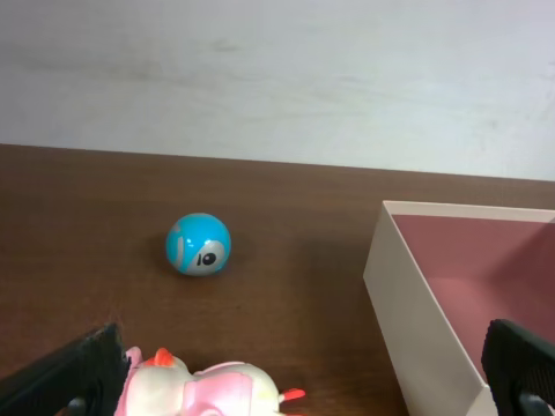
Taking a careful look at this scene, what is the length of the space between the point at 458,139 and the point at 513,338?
0.617 meters

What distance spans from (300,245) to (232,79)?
0.281 metres

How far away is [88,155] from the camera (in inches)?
22.96

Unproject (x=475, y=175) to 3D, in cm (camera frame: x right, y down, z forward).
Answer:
(36.2, -6.0, 65.6)

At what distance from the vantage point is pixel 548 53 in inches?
21.77

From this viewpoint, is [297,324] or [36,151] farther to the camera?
[36,151]

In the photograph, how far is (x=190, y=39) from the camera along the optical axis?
20.81 inches

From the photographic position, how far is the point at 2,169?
0.524 meters

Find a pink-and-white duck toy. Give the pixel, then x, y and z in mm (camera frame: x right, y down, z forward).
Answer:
(209, 387), at (-38, 101, 214)

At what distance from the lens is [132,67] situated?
0.545m

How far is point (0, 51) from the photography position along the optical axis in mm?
528

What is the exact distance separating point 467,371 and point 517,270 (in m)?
0.243

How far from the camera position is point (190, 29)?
52.2 cm

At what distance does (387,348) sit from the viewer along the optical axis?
307 mm

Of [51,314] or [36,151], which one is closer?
[51,314]

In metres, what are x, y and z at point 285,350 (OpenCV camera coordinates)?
(0.007, 0.115, 0.302)

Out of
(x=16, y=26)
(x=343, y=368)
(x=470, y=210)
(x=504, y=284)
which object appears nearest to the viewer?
(x=343, y=368)

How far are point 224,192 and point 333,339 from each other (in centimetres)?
27.3

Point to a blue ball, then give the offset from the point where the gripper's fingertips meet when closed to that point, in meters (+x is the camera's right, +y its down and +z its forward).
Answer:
(198, 245), offset (-0.076, -0.001, 0.243)
